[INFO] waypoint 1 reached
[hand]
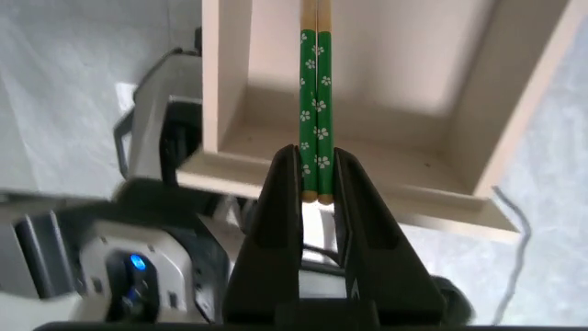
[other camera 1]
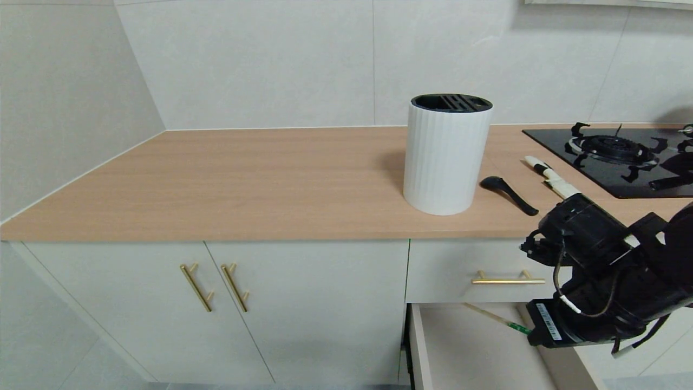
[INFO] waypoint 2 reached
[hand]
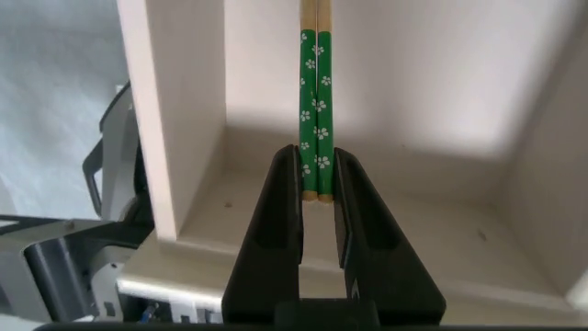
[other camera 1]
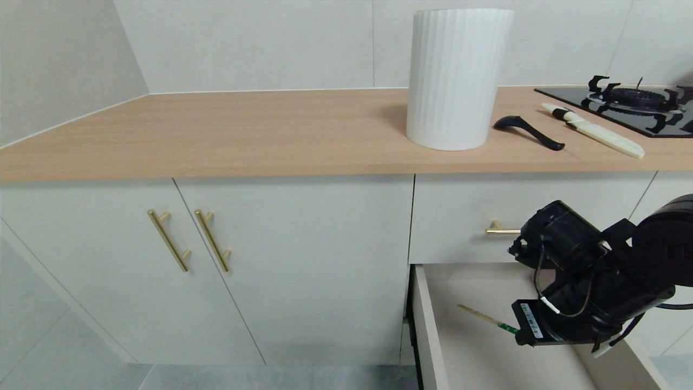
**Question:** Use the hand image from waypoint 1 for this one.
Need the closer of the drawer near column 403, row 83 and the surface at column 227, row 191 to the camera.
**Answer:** the surface at column 227, row 191

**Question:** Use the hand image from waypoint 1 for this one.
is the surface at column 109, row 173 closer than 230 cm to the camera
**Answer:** yes

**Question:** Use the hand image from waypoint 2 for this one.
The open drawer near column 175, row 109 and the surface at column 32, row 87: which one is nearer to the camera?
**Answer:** the open drawer near column 175, row 109

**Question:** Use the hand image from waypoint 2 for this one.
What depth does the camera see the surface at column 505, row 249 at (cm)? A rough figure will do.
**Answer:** approx. 28 cm

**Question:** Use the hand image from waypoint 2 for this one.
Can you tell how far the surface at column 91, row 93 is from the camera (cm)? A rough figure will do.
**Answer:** approx. 75 cm

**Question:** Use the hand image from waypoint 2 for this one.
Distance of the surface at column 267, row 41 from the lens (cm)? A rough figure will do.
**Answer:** approx. 30 cm

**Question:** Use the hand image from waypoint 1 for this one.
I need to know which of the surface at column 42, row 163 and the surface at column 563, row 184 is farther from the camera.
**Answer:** the surface at column 42, row 163

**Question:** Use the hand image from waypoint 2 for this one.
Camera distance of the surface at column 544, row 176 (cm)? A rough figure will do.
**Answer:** approx. 26 cm

